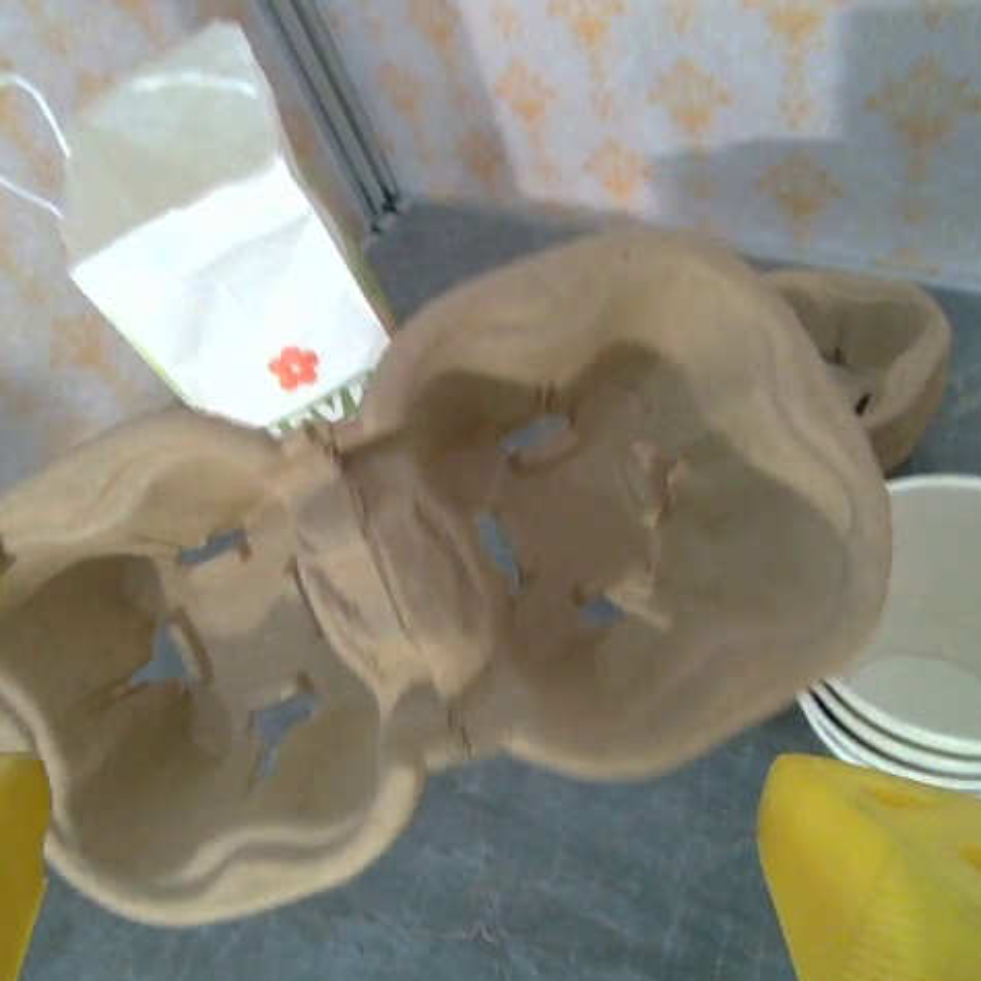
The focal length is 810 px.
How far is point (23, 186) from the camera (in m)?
0.619
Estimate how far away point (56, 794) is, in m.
0.183
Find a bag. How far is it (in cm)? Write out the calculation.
Pixel: (201, 246)
Edges: (82, 291), (299, 180)
Apparent size = √((299 - 82)² + (291 - 180)²) = 244 px
Actual size ≈ 11.1 cm
Distance from the camera = focal length · actual size / apparent size = 810 · 11.1 / 244 = 36.8 cm
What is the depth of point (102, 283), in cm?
36.8
